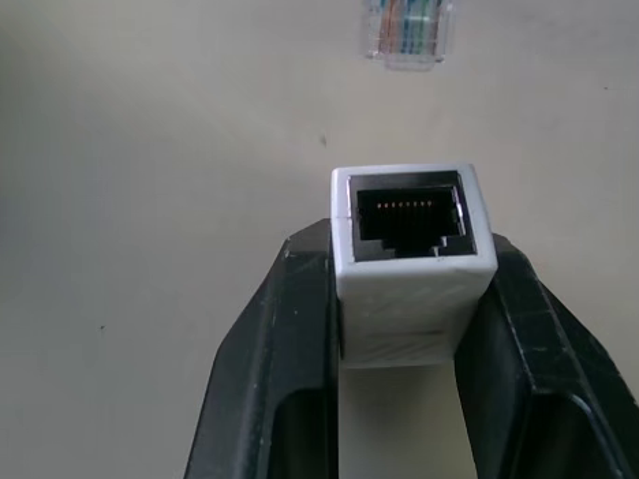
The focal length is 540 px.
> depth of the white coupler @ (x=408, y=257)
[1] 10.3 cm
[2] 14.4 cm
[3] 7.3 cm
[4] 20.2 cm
3
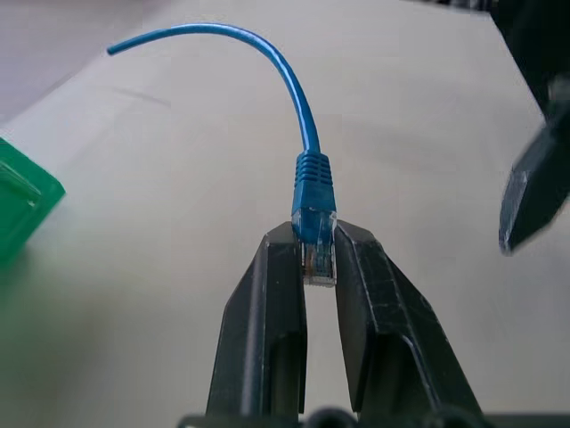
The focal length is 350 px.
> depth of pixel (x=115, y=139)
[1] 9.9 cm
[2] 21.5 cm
2
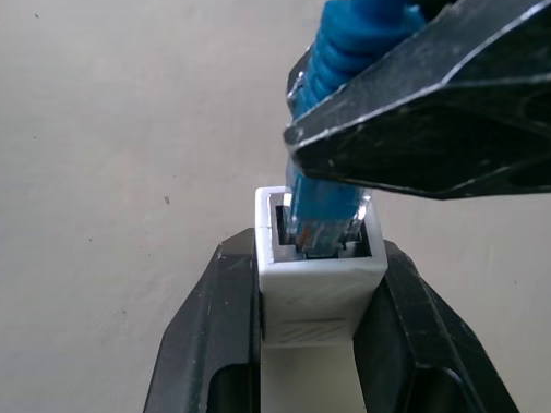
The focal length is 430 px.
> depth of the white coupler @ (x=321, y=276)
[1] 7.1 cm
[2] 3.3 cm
1
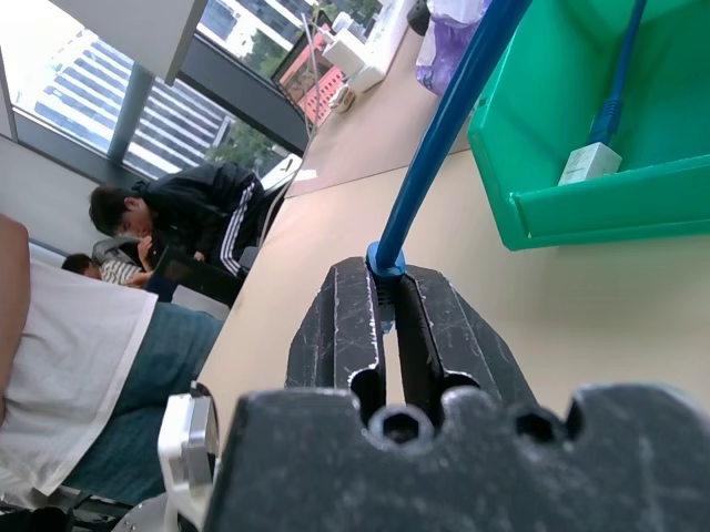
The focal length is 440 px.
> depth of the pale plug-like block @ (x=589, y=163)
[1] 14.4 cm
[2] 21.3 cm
2
